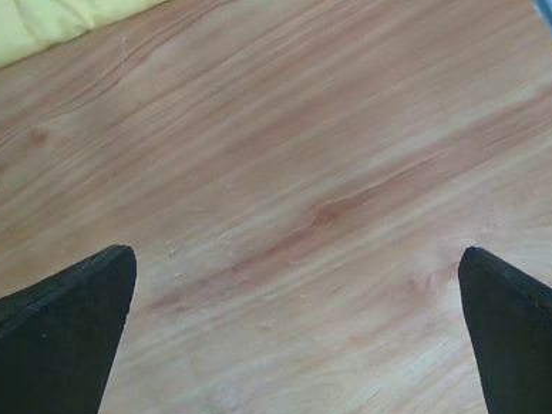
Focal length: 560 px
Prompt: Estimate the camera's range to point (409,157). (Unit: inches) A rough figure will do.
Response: ~11 inches

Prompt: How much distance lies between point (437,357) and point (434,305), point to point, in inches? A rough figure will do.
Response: ~1 inch

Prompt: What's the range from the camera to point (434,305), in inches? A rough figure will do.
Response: ~11 inches

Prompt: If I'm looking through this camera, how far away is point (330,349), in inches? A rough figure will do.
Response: ~12 inches

